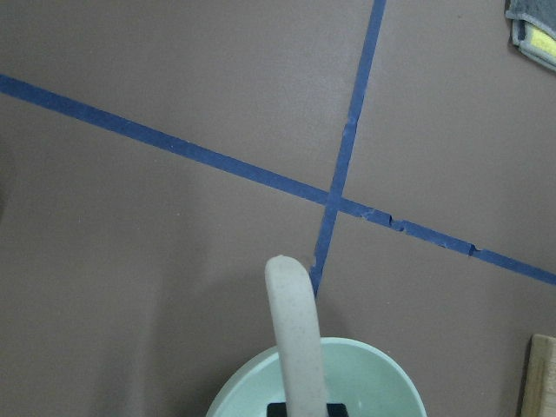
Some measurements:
range the surface at column 531, row 198 to the surface at column 286, row 313 (cm): 31.1
the surface at column 490, row 130 camera depth (cm): 33.4
the surface at column 133, row 241 distance from the surface at column 173, row 126 (cm): 7.4
camera depth of the surface at column 173, row 126 (cm): 24.7
